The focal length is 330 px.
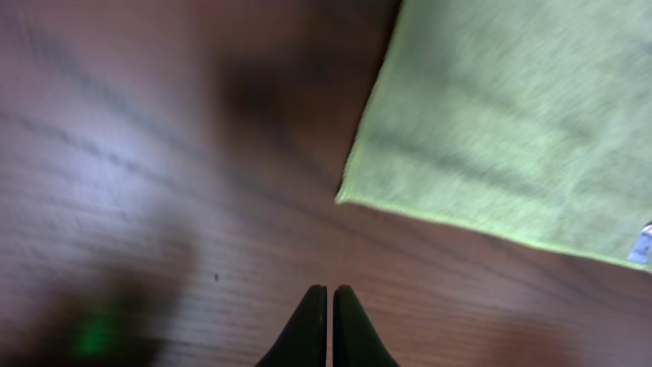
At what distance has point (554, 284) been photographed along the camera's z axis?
0.768ft

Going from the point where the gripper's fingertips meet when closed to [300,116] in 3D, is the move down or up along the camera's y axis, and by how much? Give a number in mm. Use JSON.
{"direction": "up", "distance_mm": 63}

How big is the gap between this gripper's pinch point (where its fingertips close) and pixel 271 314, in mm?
90

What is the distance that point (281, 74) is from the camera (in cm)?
13.5

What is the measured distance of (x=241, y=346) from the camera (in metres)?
0.174

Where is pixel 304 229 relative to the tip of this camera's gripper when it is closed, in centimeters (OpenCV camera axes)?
(-1.1, -1.2, 6.6)

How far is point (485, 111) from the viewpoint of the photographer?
0.167 metres

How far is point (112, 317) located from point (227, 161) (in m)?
0.090

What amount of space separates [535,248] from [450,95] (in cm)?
12.7

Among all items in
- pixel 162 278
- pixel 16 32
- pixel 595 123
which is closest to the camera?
pixel 16 32

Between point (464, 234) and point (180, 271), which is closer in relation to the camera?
point (180, 271)

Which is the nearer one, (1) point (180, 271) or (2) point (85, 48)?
(2) point (85, 48)

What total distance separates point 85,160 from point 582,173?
261mm

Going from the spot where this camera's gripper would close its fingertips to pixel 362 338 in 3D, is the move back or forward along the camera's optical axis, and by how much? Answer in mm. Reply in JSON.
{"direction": "back", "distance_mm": 32}

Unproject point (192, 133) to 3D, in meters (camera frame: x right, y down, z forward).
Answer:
(-0.055, -0.021, 0.132)

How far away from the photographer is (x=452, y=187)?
0.583 feet

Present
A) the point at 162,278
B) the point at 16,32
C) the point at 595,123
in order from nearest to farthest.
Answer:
1. the point at 16,32
2. the point at 162,278
3. the point at 595,123

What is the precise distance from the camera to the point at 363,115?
0.492 feet

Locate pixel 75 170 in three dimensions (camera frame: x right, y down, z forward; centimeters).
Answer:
(-9.6, -0.5, 12.5)

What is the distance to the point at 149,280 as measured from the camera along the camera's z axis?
0.485 ft

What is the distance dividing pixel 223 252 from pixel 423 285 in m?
0.118

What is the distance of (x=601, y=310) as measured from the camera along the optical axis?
0.863ft

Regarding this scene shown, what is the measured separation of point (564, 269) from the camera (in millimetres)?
232

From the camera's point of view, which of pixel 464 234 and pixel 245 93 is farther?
pixel 464 234

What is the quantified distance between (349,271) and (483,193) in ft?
0.284

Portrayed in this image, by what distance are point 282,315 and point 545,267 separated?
0.181 meters

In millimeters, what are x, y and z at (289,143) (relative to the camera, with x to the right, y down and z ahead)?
(-17, -18, 145)
